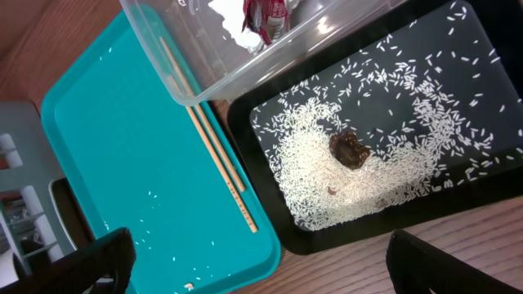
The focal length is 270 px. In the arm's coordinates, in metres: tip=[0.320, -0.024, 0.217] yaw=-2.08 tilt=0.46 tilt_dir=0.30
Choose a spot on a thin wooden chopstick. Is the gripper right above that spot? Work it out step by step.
Thin wooden chopstick: pixel (207, 126)
Spot straight below the gripper: (326, 155)
Offset right in the image ≈ -0.151 m
Offset up in the image ≈ 0.030 m
Image right, in the arm's axes = (cos(yaw), sin(yaw)) = (cos(-2.08), sin(-2.08)) = (-0.487, -0.873)
Image up, in the arm's axes = (-sin(yaw), cos(yaw)) = (0.873, -0.487)
Move = offset right * image right + offset up * image up = -0.151 * (-0.487, -0.873) + 0.030 * (0.873, -0.487) = (0.100, 0.117) m
Target = tip + move = (0.320, -0.024) + (0.100, 0.117) = (0.420, 0.093) m
Distance to move = sqrt(0.100^2 + 0.117^2) = 0.154 m
Lined up (within 0.02 m)? 0.154 >= 0.02, so no
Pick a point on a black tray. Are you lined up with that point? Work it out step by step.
Black tray: pixel (500, 15)
Spot straight below the gripper: (326, 155)
Offset right in the image ≈ 0.144 m
Offset up in the image ≈ 0.133 m
Image right, in the arm's axes = (cos(yaw), sin(yaw)) = (cos(-2.08), sin(-2.08)) = (-0.487, -0.873)
Image up, in the arm's axes = (-sin(yaw), cos(yaw)) = (0.873, -0.487)
Move = offset right * image right + offset up * image up = 0.144 * (-0.487, -0.873) + 0.133 * (0.873, -0.487) = (0.046, -0.190) m
Target = tip + move = (0.320, -0.024) + (0.046, -0.190) = (0.366, -0.214) m
Distance to move = sqrt(0.046^2 + (-0.190)^2) = 0.195 m
Lined up (within 0.02 m)? 0.195 >= 0.02, so no
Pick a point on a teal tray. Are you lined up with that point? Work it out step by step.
Teal tray: pixel (144, 176)
Spot straight below the gripper: (326, 155)
Offset right in the image ≈ -0.269 m
Offset up in the image ≈ -0.049 m
Image right, in the arm's axes = (cos(yaw), sin(yaw)) = (cos(-2.08), sin(-2.08)) = (-0.487, -0.873)
Image up, in the arm's axes = (-sin(yaw), cos(yaw)) = (0.873, -0.487)
Move = offset right * image right + offset up * image up = -0.269 * (-0.487, -0.873) + (-0.049) * (0.873, -0.487) = (0.088, 0.259) m
Target = tip + move = (0.320, -0.024) + (0.088, 0.259) = (0.408, 0.235) m
Distance to move = sqrt(0.088^2 + 0.259^2) = 0.274 m
Lined up (within 0.02 m)? 0.274 >= 0.02, so no
